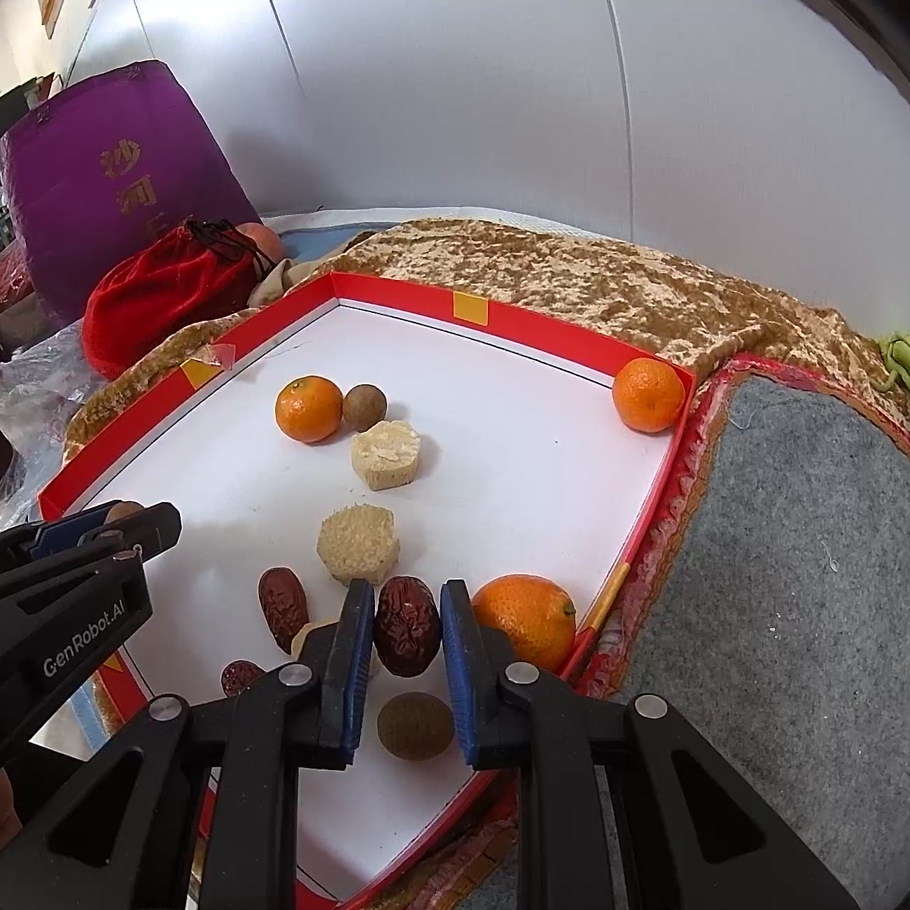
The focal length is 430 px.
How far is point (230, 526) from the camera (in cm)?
18.7
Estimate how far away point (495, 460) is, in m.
0.19
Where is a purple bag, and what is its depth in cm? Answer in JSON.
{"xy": [141, 181], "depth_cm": 29.5}
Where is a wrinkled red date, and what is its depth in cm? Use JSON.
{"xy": [405, 630], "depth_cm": 10.9}
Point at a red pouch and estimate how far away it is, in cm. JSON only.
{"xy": [199, 273], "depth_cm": 28.2}
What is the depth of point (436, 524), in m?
0.17
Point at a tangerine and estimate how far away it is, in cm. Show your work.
Location: (308, 406)
Endpoints: (308, 376), (308, 442)
Size in pixels = 442 − 376 = 66 px
Actual size ≈ 3.2 cm
Distance = focal length × actual size ÷ size in pixels = 430 × 3.2 ÷ 66 = 20.8 cm
